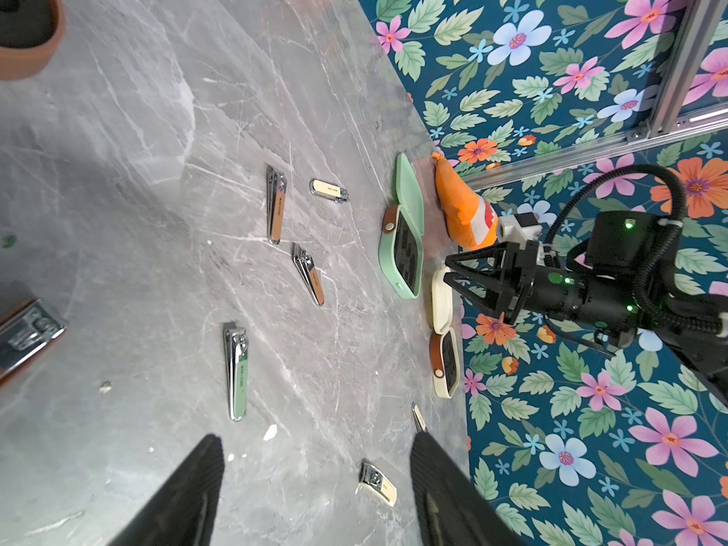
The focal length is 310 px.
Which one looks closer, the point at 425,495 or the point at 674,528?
the point at 425,495

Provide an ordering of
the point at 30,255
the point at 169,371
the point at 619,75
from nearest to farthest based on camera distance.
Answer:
the point at 30,255 → the point at 169,371 → the point at 619,75

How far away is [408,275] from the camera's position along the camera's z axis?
45.5 centimetres

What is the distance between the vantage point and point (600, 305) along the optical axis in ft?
1.22

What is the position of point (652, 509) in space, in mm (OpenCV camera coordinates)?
(519, 404, 631)

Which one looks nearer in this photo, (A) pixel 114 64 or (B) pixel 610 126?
(A) pixel 114 64

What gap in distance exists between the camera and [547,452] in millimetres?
717

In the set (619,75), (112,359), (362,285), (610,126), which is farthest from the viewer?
(610,126)

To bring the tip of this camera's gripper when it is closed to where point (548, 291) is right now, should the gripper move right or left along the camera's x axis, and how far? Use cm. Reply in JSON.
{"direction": "right", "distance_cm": 22.3}

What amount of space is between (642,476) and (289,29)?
900 mm

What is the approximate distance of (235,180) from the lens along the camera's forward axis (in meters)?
0.21

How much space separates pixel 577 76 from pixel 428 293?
1.470ft

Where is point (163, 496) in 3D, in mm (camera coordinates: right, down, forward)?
(-45, 47, 63)

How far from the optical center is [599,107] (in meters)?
0.68

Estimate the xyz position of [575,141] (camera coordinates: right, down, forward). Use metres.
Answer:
(0.472, -0.279, 0.764)

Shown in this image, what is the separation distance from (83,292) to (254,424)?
13.1 cm

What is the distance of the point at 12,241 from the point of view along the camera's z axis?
10.6 centimetres

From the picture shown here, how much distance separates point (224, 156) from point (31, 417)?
170 millimetres

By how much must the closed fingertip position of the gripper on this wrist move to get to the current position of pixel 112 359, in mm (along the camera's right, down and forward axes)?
(-110, -11, 39)

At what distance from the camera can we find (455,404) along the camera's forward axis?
669 millimetres

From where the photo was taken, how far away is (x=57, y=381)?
0.375 ft

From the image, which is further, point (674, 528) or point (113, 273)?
point (674, 528)

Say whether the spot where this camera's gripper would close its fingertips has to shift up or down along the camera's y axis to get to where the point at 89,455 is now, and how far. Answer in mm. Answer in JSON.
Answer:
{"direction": "down", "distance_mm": 27}

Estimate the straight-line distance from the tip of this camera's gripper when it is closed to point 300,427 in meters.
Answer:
0.17

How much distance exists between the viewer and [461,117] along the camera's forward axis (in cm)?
68.5

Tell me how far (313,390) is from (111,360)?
16.2 centimetres

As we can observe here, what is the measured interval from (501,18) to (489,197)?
44.5 cm
